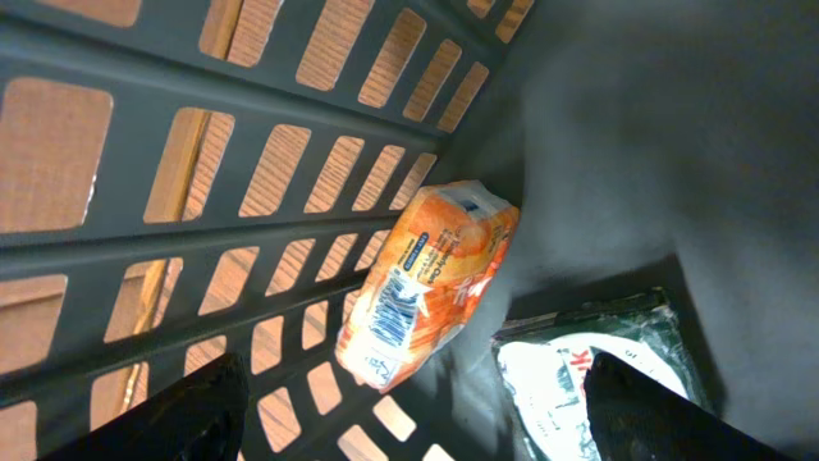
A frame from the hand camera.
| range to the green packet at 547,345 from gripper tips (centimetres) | 7.3 |
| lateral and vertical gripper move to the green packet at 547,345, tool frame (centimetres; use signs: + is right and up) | 4.9, -3.0 |
